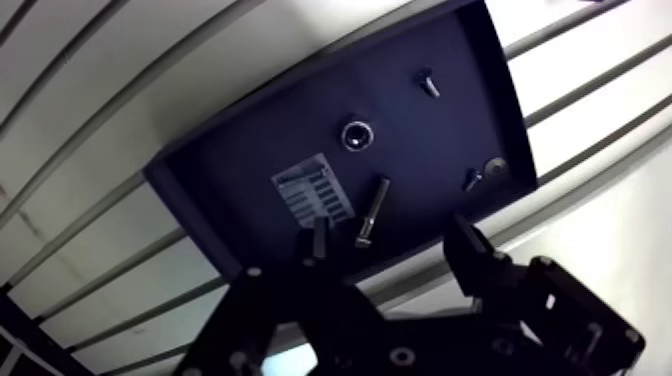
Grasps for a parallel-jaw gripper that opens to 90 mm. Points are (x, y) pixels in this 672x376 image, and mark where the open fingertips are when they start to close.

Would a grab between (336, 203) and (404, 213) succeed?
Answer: Yes

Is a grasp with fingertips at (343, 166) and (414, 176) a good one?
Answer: No

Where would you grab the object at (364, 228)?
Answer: [[351, 201], [392, 214]]

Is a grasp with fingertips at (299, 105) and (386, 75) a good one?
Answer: No

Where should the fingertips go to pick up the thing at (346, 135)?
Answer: [[323, 140], [388, 123]]

